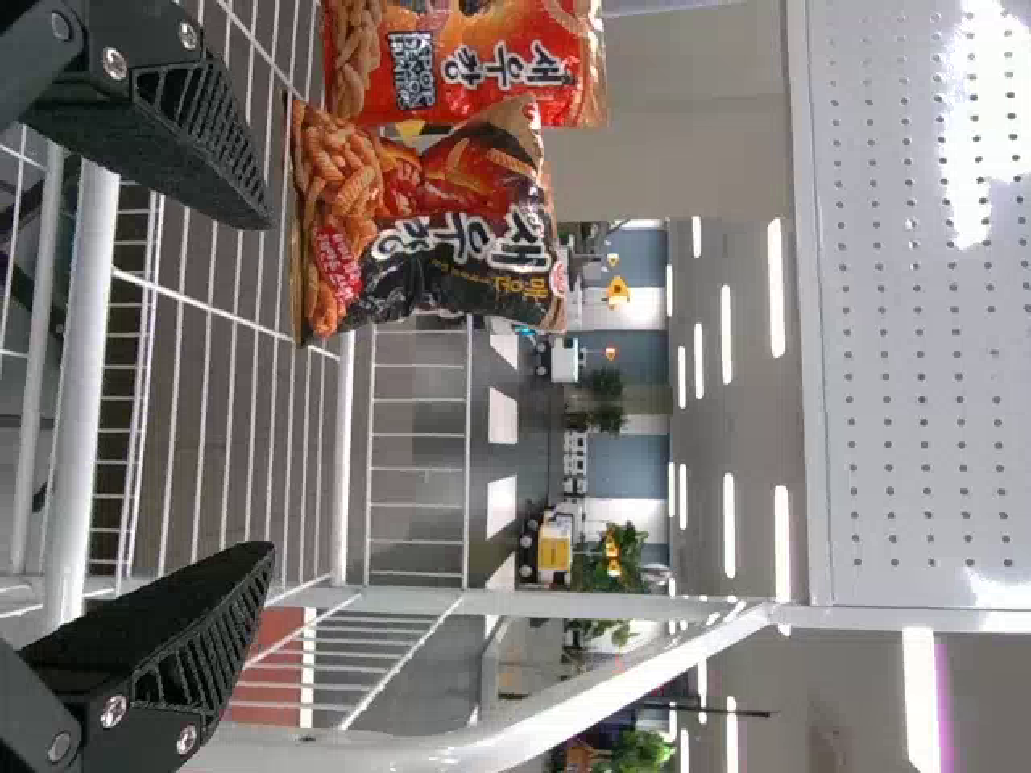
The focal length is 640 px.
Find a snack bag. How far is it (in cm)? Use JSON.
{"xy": [442, 63], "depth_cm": 45.2}
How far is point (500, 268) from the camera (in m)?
0.422
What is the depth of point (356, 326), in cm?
42.4
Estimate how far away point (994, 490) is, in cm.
43.3
